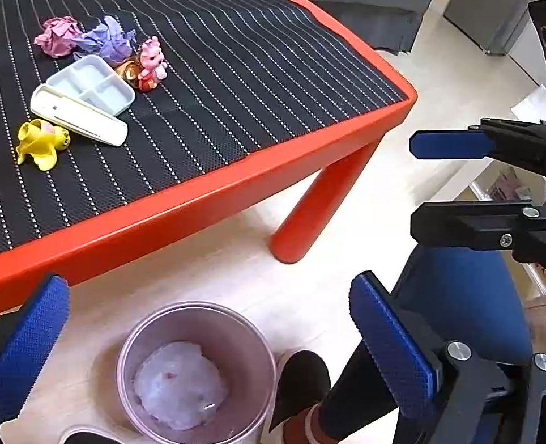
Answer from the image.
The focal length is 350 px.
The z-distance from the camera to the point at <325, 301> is 775 mm.
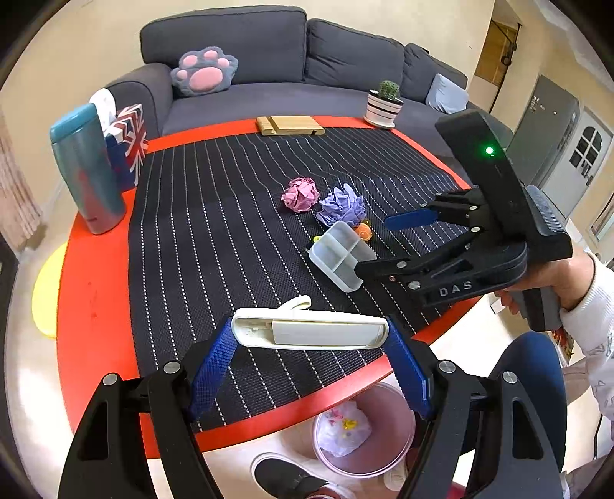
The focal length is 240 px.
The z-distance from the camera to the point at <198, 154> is 335 mm.
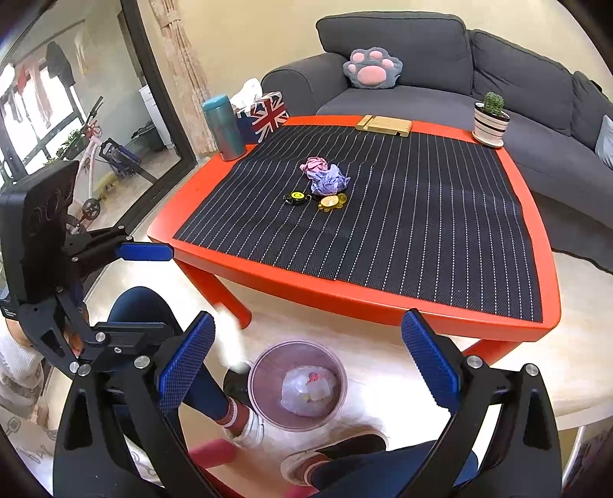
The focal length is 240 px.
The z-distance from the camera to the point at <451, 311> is 212 mm.
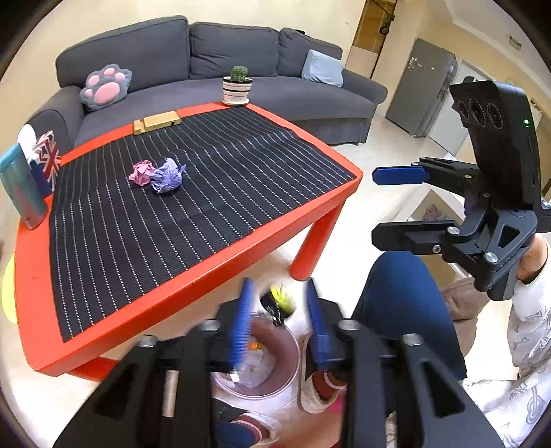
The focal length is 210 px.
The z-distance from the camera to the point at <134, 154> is 345 mm.
